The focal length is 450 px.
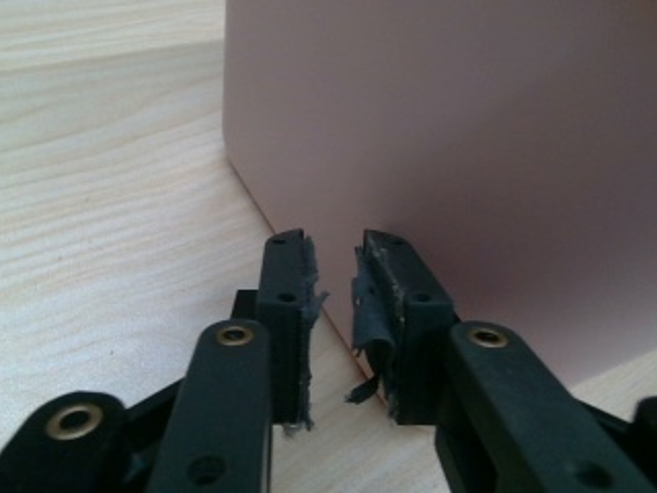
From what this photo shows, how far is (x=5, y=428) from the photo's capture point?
11.3 cm

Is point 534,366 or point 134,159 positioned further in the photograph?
point 134,159

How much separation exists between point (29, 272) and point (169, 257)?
0.148ft

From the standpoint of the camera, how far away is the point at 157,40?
0.23 metres

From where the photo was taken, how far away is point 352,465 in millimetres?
129

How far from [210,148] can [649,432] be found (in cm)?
17.4

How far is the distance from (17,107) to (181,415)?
0.617 ft

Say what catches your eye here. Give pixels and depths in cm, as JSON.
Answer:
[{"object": "pink wall", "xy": [499, 155], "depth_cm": 7.4}]

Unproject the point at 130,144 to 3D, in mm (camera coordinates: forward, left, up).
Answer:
(182, 84, 43)

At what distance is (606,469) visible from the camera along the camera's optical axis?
5.1cm

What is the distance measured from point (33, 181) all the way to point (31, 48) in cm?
9.1

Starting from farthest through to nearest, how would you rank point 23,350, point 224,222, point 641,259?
point 224,222, point 23,350, point 641,259

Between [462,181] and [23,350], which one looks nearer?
[462,181]

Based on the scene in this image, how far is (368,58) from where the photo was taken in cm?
8.8

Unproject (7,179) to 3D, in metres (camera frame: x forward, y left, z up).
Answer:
(0.159, 0.121, 0.025)

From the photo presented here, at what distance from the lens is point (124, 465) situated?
5.9cm

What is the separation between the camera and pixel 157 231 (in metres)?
0.16

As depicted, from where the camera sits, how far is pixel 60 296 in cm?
13.7
